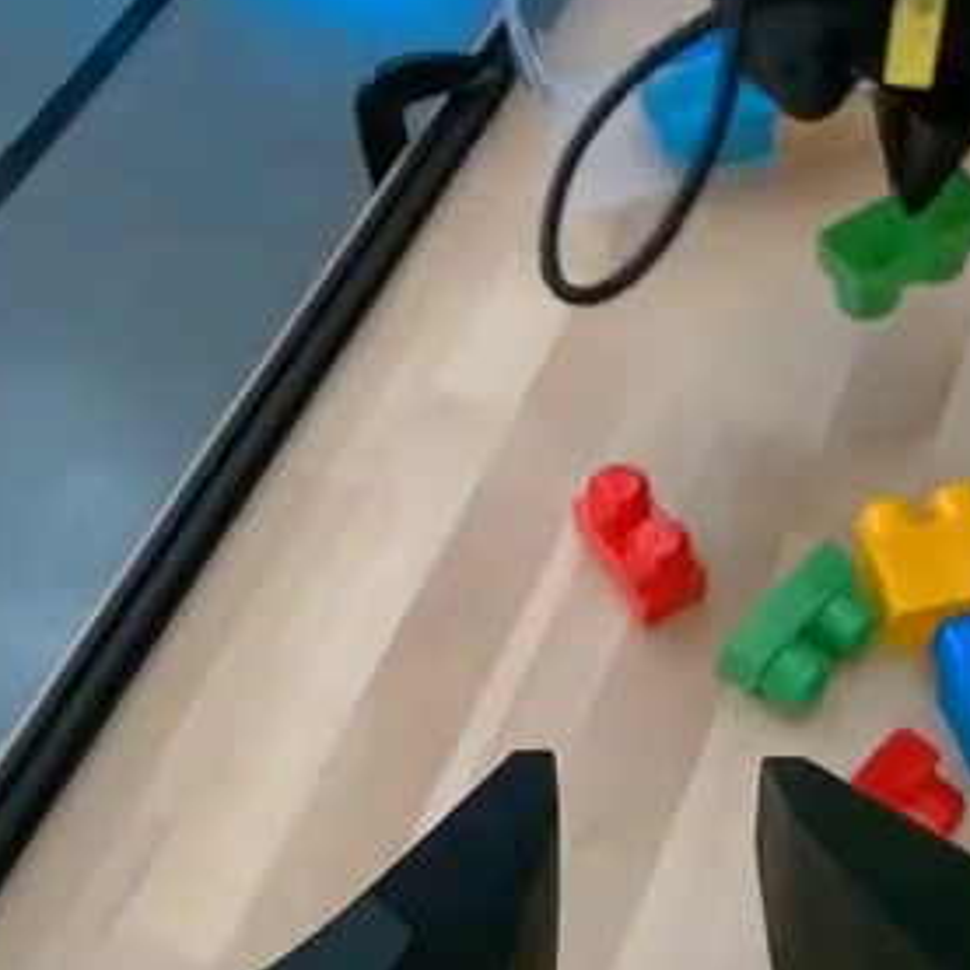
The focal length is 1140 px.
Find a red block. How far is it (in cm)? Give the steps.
Location: (642, 548)
Edge pixels: (598, 474), (682, 608)
Size in the image = √((682 - 598)² + (608 - 474)²) = 158 px
True size ≈ 6.7 cm
Depth = focal length × true size / size in the image = 1140 × 6.7 / 158 = 48.3 cm
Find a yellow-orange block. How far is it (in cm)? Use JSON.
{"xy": [947, 562], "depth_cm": 45.6}
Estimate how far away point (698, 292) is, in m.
0.575
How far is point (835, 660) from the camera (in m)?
0.472
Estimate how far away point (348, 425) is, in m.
0.554
